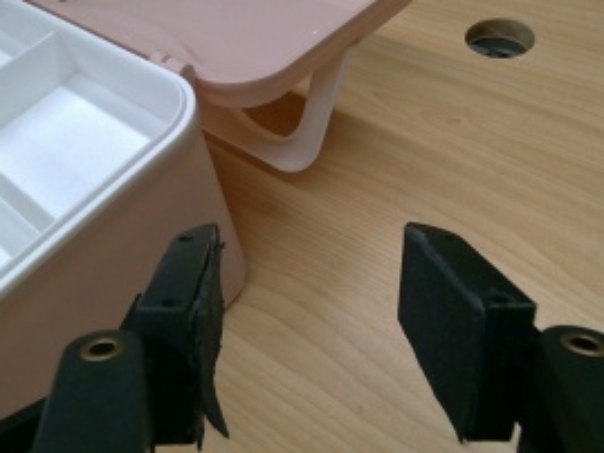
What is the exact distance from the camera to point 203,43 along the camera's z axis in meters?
0.27

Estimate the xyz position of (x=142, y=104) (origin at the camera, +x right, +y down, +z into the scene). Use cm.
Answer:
(-7.1, -5.5, 21.4)

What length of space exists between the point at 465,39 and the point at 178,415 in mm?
395

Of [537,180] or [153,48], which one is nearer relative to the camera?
[153,48]

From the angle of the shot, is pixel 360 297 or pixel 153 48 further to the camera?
pixel 360 297

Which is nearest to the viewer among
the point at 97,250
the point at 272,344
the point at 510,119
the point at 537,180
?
the point at 97,250

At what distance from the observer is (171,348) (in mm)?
71

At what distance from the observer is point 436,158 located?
0.32 m

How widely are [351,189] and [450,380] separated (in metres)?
0.24

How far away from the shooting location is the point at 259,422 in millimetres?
235

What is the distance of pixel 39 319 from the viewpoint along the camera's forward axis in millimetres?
160

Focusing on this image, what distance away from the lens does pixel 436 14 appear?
0.41 meters

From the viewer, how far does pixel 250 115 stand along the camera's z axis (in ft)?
1.20

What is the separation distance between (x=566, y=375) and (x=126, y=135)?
0.19m

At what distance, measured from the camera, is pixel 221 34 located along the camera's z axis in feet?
0.89

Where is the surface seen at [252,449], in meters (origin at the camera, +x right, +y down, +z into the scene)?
(-0.023, 0.105, 0.228)

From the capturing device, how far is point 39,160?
207mm

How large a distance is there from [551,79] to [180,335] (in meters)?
0.36

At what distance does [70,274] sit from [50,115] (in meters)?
0.10

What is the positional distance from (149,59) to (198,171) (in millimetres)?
59

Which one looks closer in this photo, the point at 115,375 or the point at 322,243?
the point at 115,375

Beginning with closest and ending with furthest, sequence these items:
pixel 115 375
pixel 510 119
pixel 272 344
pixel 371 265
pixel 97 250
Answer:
pixel 115 375 < pixel 97 250 < pixel 272 344 < pixel 371 265 < pixel 510 119

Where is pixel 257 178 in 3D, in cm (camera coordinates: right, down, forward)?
(-3.0, -3.2, 32.6)
